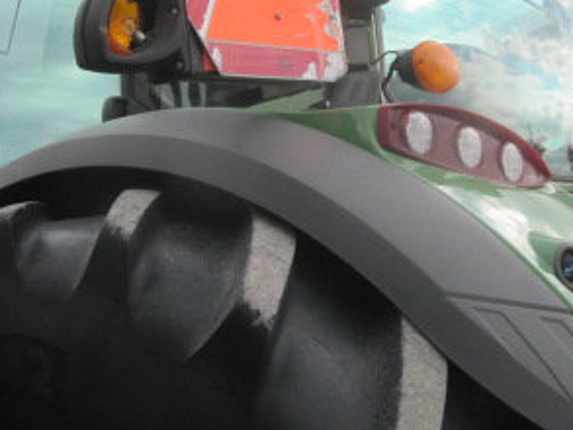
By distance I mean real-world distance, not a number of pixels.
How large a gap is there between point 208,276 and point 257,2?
0.43m

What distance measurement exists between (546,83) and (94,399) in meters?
1.64

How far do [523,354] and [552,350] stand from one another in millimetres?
43

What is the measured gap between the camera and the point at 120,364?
1210mm

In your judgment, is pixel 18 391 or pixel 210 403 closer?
pixel 210 403

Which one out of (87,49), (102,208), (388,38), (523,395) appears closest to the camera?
(523,395)

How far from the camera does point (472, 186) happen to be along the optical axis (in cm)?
138

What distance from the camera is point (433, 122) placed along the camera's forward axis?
4.68ft

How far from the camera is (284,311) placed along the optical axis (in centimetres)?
115

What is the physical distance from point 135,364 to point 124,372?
0.02 metres

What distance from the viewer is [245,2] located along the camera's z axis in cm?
136

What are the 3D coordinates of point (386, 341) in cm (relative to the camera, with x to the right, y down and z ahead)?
(12, 15, 113)

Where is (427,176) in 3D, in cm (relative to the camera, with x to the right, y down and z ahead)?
(20, -5, 132)

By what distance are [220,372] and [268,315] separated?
0.28 feet

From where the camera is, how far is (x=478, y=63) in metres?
2.16

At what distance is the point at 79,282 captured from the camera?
1.26 m

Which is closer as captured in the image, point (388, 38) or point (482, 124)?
point (482, 124)

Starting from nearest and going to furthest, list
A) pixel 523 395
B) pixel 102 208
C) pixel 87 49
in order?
pixel 523 395 → pixel 87 49 → pixel 102 208

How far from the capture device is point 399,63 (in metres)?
1.71

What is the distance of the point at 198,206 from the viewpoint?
1.31 meters

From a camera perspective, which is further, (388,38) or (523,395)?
(388,38)

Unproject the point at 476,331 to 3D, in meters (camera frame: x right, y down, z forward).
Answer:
(0.22, 0.13, 1.09)

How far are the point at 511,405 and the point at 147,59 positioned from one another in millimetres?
641
